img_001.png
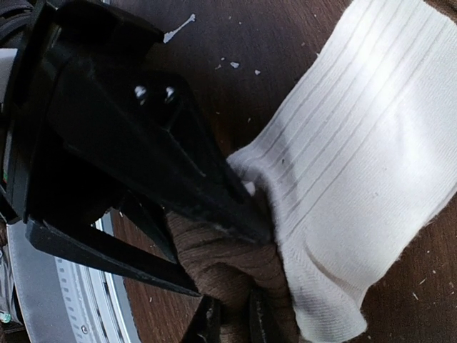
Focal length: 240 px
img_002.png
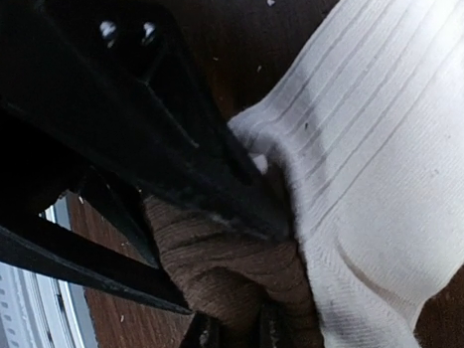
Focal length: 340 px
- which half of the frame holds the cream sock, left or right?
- right
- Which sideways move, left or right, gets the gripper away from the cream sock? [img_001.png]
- left
